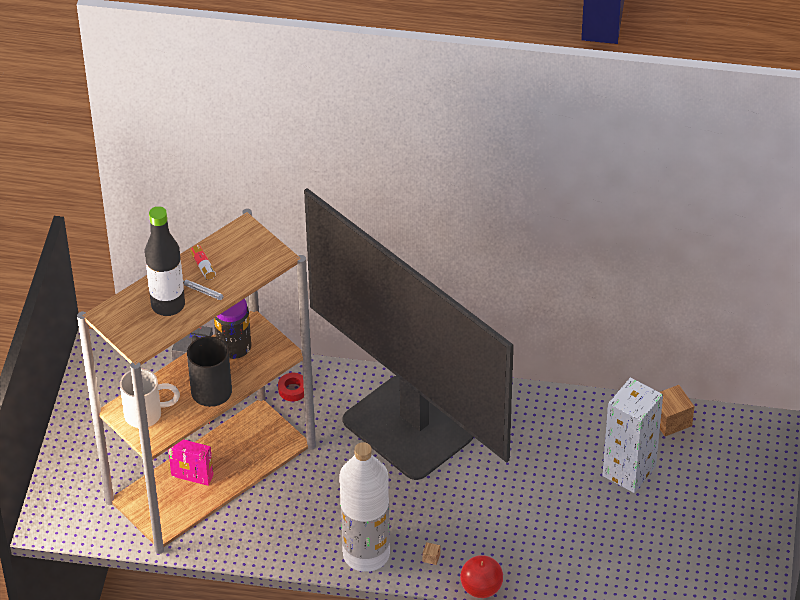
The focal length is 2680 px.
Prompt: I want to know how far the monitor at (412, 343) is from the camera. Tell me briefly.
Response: Somewhere near 4.98 metres.

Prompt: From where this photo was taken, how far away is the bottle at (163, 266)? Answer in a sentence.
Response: The depth is 4.58 metres.

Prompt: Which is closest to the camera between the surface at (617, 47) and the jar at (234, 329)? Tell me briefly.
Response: Should be the jar at (234, 329).

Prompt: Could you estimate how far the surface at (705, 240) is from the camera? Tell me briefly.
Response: Somewhere near 5.36 metres.

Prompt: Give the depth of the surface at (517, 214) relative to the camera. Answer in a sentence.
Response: It's roughly 5.39 metres from the lens.

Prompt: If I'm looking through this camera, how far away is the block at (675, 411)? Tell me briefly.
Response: Looks like 5.14 metres.

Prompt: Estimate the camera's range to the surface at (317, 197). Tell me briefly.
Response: Depth: 4.96 metres.

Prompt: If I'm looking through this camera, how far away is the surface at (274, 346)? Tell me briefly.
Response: Approximately 4.98 metres.

